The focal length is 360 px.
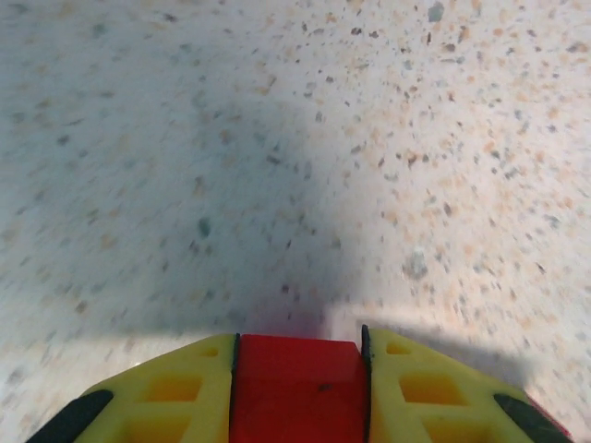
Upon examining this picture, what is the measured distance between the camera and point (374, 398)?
0.061m

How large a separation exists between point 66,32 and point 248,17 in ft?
0.146

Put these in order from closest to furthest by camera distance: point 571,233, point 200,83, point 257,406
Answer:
point 257,406 → point 200,83 → point 571,233

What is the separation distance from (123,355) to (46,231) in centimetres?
4.1

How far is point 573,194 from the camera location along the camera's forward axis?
0.111 m

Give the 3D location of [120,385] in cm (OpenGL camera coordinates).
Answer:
(-3.1, -2.9, -6.3)

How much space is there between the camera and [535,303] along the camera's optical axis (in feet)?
0.385

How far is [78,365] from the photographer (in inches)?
4.06

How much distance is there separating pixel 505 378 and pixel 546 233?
0.169 ft

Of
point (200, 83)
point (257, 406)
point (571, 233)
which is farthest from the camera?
point (571, 233)

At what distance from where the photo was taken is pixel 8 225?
0.307 ft

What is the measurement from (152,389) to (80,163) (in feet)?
0.200

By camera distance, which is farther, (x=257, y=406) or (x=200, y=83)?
(x=200, y=83)

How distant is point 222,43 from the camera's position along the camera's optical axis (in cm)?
9.1

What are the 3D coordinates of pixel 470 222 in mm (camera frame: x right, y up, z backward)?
(53, -1, -109)

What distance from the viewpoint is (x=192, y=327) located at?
4.13 inches

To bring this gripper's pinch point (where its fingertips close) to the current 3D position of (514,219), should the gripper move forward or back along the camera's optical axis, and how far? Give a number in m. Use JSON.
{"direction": "forward", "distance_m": 0.017}

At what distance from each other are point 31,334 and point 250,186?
7.4 centimetres

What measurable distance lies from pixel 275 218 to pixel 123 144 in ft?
0.146

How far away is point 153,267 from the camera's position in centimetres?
10.0

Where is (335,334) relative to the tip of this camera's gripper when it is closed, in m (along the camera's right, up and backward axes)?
(0.011, -0.001, -0.018)

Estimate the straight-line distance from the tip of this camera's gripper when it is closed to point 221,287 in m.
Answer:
0.029

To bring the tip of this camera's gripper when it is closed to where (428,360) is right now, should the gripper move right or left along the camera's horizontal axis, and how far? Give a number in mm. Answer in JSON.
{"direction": "right", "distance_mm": 26}

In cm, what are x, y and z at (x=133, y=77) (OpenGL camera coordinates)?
(-4.1, 3.6, -9.0)

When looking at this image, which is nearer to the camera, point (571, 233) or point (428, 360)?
point (428, 360)

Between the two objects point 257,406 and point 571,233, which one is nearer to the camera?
point 257,406

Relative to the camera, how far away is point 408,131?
10.1 centimetres
